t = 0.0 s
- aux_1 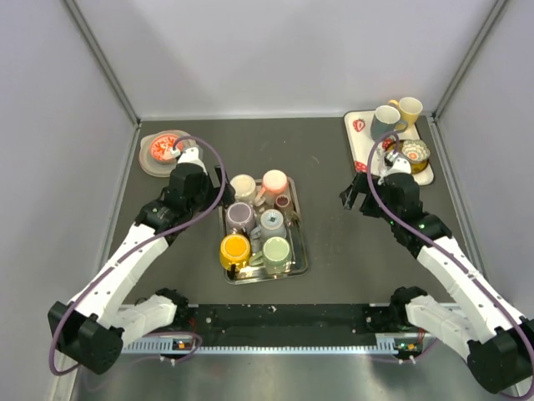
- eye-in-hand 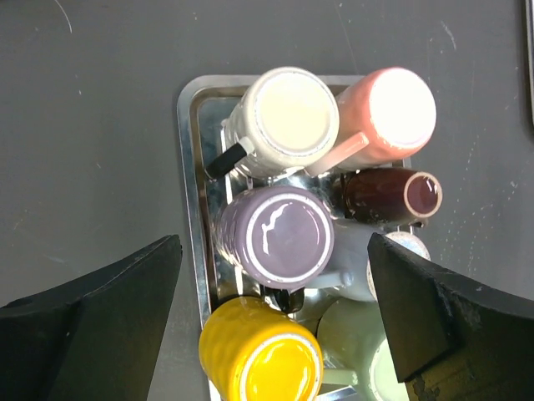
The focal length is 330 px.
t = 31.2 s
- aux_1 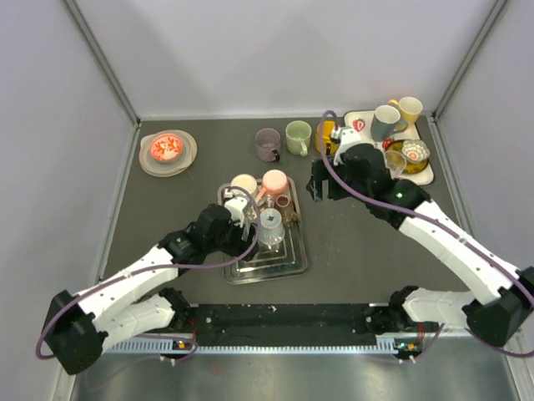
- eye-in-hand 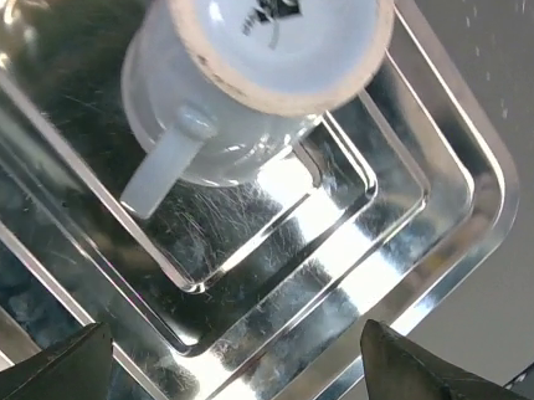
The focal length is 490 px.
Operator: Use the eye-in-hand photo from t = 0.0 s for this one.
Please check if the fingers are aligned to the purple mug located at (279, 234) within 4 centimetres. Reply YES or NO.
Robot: NO
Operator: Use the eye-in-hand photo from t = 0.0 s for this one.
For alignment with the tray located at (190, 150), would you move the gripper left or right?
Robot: left
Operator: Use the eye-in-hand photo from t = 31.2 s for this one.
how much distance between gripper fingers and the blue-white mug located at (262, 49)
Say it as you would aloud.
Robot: eight centimetres
